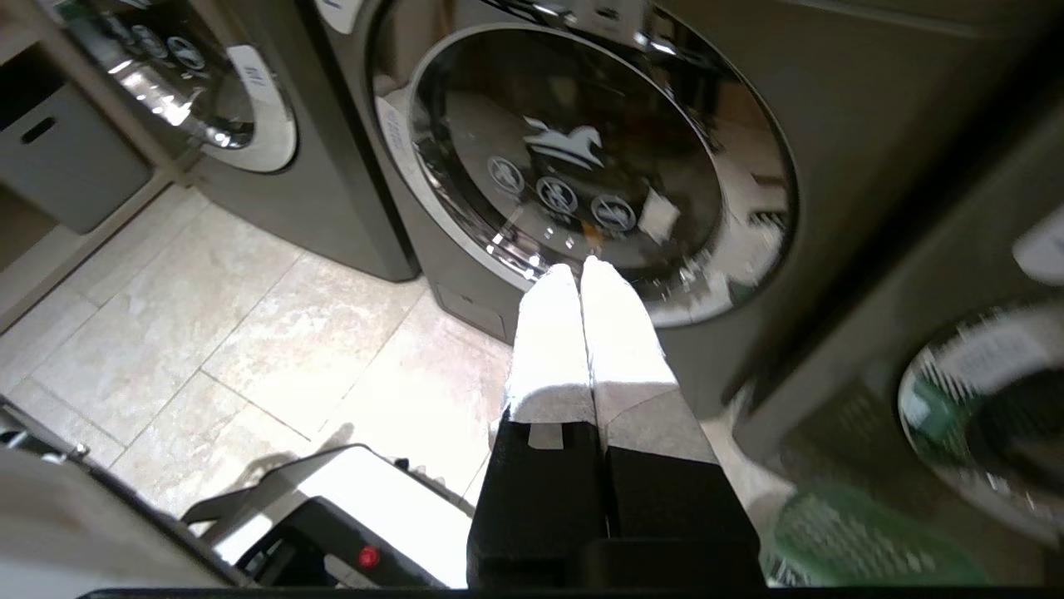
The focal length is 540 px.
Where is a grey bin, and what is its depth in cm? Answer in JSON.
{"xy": [71, 167], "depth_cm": 127.4}
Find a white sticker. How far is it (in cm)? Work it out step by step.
Pixel: (256, 77)
Opposite edges: (239, 45), (270, 103)
Span in pixels = sqrt((270 - 239)**2 + (103 - 45)**2) = 66 px
True span ~ 9.3 cm
Distance from the camera = focal length * true span / span in pixels = 540 * 9.3 / 66 = 76.1 cm
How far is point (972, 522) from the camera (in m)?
0.748
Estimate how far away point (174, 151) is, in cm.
127.3
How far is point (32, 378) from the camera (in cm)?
123.3
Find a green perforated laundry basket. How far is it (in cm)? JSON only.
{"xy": [895, 551], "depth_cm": 75.9}
